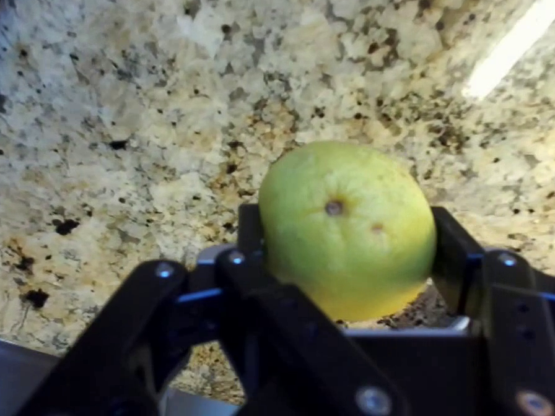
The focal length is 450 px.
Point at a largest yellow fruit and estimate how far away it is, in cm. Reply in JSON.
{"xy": [347, 221], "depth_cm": 13.9}
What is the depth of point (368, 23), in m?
0.24
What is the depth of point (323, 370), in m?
0.07
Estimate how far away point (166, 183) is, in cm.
29.4
